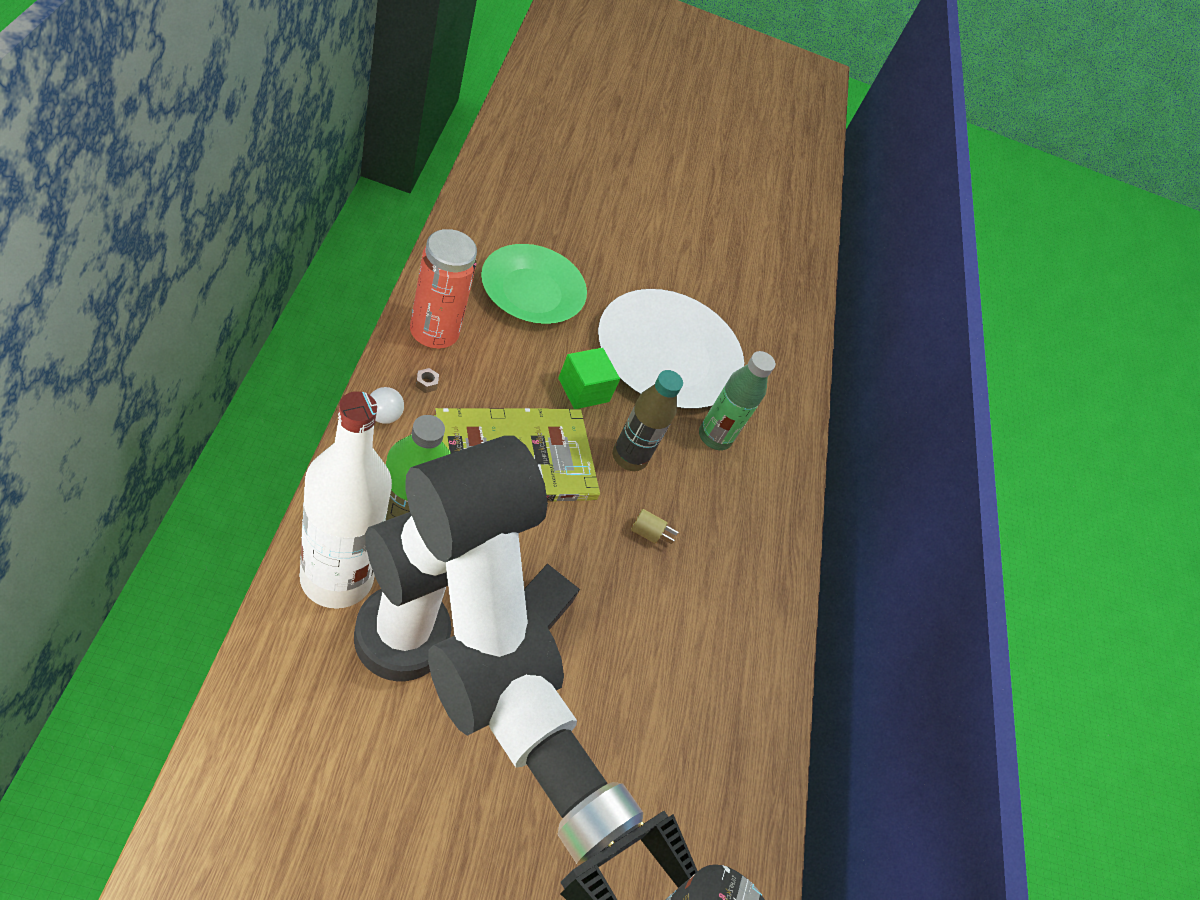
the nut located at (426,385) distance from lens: 117.2 cm.
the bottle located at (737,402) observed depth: 118.2 cm.
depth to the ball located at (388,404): 110.9 cm.
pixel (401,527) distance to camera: 81.5 cm.
